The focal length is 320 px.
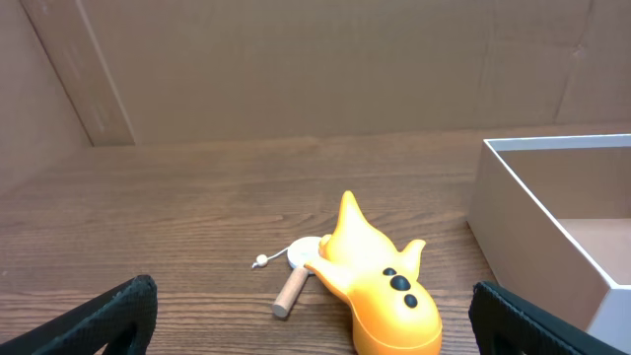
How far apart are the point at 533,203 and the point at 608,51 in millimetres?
480

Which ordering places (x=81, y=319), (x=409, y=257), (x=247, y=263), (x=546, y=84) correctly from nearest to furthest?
(x=81, y=319), (x=409, y=257), (x=247, y=263), (x=546, y=84)

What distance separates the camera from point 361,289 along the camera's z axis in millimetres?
234

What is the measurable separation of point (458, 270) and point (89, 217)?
1.560ft

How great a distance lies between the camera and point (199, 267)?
1.118ft

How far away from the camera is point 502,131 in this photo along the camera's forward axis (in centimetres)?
57.4

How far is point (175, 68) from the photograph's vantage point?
570 millimetres

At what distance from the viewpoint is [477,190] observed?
0.342 metres

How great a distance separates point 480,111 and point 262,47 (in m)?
0.404

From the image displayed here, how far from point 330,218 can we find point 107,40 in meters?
0.505

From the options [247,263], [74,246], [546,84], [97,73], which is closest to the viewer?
[247,263]

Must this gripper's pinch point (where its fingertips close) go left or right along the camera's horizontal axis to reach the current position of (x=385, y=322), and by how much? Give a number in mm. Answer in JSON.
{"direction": "right", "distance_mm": 45}

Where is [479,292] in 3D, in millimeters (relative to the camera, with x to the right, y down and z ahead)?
(47, 33, 91)

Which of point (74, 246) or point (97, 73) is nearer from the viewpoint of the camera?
point (74, 246)

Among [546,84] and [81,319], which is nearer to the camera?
[81,319]

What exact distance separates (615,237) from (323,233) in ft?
1.002

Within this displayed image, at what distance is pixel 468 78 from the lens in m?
0.549

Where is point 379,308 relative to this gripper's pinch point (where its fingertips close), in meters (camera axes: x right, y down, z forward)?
(0.042, 0.052, 0.116)

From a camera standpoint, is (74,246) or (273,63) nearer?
(74,246)

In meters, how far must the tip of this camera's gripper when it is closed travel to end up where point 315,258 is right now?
0.169

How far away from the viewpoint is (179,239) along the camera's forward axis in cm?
38.5

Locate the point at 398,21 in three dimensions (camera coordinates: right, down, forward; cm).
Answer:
(13.1, -25.2, 51.0)

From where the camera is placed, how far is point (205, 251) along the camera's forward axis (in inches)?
14.24

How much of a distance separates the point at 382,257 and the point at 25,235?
0.468 meters

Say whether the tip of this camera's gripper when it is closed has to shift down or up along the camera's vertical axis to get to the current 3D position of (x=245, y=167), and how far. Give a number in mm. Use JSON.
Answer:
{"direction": "up", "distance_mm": 53}

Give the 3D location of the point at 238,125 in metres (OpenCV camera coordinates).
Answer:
(-0.152, -0.102, 0.619)

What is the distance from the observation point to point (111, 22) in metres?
0.537
